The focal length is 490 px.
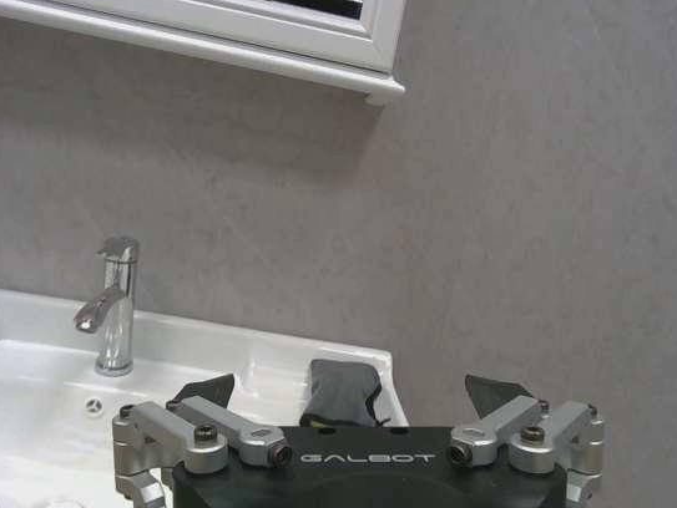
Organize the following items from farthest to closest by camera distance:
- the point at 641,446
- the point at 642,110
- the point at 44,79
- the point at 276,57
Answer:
the point at 641,446 > the point at 642,110 > the point at 44,79 > the point at 276,57

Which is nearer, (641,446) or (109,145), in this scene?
(109,145)

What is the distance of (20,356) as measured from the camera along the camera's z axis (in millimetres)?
655

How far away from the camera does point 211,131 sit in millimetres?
683

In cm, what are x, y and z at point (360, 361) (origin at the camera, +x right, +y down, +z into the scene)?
(3.4, 16.6, 73.9)

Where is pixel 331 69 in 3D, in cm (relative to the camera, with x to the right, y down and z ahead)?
(-0.9, -21.8, 57.7)

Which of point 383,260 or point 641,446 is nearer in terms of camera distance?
point 383,260

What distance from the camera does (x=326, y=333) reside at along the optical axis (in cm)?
75.7

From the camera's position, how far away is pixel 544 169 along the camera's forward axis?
737 mm

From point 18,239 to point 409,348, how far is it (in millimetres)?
611

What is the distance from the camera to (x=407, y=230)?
73.8 centimetres

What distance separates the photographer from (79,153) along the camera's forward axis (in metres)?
0.672

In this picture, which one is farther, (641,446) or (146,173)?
(641,446)

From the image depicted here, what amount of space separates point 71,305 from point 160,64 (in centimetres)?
36.9

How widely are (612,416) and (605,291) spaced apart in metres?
0.227

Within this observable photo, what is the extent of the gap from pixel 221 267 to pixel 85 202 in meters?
0.213

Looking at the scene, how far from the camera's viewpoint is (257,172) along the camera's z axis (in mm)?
700

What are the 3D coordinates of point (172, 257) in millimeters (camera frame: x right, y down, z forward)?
(-246, 5, 712)

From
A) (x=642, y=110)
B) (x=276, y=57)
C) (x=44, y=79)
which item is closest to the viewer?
(x=276, y=57)

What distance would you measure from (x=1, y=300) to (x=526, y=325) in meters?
0.798

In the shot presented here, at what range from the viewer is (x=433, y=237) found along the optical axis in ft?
2.441

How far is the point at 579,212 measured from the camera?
0.755 m

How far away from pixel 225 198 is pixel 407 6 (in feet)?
1.203
